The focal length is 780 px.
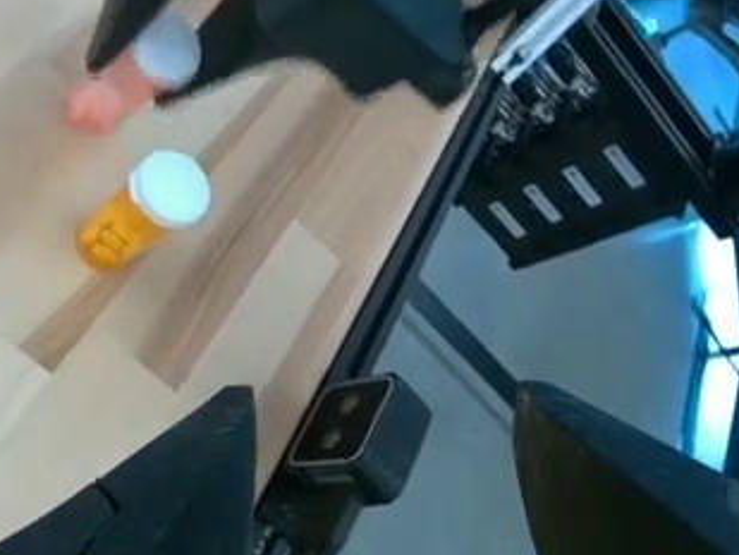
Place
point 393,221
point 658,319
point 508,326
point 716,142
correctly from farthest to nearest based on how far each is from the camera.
1. point 658,319
2. point 508,326
3. point 716,142
4. point 393,221

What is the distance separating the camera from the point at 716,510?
0.069 meters

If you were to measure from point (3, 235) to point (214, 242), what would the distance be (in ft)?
0.295

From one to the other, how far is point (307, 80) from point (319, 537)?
0.233m

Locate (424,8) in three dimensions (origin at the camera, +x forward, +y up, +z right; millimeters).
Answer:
(202, 69, 14)

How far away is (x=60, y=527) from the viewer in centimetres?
6.3

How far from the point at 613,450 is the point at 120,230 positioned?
22.8 cm

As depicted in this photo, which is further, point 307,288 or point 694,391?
point 694,391

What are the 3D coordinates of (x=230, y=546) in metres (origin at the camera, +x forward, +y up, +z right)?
(0.086, -0.030, -0.016)

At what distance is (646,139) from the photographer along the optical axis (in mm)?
631

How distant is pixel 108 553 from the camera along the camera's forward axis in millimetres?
59

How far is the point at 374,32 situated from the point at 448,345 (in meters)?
1.457

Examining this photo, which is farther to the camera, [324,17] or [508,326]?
[508,326]

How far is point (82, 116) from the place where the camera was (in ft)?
1.015

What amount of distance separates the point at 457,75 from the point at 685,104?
49.6 centimetres

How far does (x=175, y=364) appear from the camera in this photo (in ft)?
0.999

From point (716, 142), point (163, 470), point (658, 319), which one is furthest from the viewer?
point (658, 319)

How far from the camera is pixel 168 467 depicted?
0.076 m

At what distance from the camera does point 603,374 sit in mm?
1971

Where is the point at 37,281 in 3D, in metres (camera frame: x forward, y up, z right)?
(0.276, -0.001, -0.122)

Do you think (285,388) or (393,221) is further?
(393,221)

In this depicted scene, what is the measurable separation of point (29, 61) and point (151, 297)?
0.350ft

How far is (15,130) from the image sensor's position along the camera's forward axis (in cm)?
28.8
